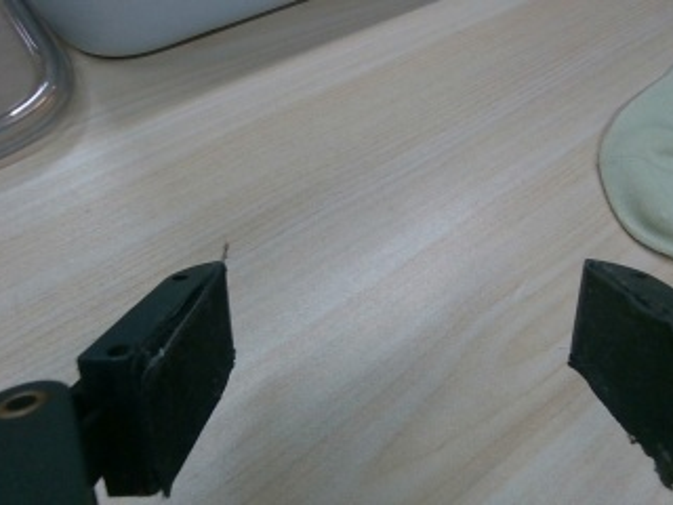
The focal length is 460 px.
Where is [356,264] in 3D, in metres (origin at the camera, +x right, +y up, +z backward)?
(0.007, -0.004, -0.147)

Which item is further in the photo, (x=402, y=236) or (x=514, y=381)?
(x=402, y=236)

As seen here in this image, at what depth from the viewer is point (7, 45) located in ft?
0.642

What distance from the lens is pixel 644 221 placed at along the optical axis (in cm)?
15.8

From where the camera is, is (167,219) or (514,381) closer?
(514,381)

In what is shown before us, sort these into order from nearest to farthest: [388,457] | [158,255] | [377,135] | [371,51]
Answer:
[388,457]
[158,255]
[377,135]
[371,51]

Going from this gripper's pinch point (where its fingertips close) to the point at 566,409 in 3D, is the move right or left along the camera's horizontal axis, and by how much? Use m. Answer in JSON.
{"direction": "right", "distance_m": 0.047}

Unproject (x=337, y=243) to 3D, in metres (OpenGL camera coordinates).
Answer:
(0.001, 0.003, -0.151)

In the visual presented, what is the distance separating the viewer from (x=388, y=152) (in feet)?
0.567

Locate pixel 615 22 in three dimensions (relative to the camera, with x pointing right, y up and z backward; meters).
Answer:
(0.145, 0.120, -0.226)

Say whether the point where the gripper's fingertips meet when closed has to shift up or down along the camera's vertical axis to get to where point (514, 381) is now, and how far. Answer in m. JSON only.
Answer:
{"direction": "down", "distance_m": 0.030}

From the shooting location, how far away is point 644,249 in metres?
0.153

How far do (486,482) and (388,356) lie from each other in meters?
0.041

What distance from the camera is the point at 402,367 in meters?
0.129

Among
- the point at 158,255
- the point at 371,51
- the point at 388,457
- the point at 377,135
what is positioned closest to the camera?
the point at 388,457

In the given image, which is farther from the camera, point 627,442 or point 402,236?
point 402,236

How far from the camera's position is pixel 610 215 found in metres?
0.160

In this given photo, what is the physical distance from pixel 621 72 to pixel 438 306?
0.518 ft

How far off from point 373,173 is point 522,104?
78 mm

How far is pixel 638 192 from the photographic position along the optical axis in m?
0.165

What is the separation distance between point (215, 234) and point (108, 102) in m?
0.078

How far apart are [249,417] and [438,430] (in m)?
0.050

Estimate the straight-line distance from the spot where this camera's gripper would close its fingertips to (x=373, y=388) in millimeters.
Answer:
34

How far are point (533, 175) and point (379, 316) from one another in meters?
0.085

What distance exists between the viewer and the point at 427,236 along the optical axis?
0.503 ft

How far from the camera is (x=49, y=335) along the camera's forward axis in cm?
13.3

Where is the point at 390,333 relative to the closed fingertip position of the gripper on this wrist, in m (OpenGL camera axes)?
(-0.002, -0.016, -0.022)
